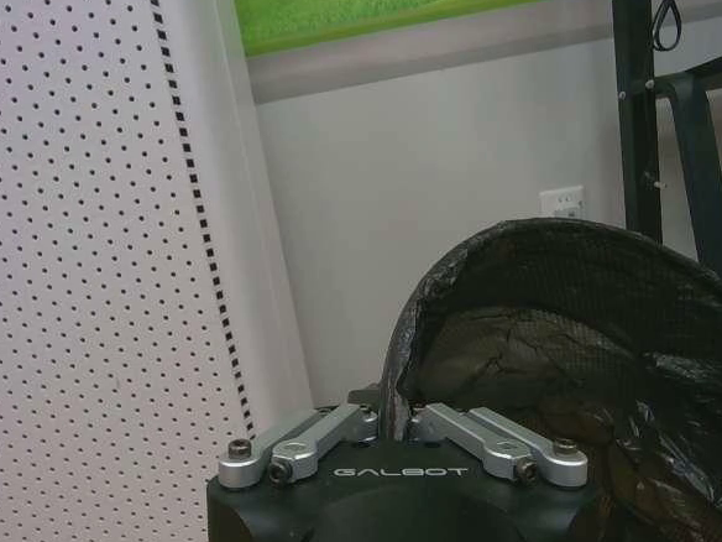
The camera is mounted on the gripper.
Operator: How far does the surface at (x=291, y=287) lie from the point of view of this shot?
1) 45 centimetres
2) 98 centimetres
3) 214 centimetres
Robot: 2
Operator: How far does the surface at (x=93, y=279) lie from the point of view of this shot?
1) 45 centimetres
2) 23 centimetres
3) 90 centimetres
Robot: 1
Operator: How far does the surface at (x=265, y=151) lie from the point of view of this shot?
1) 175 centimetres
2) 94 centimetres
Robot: 2
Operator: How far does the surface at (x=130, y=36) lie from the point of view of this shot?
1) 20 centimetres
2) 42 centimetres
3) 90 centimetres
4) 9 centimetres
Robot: 2
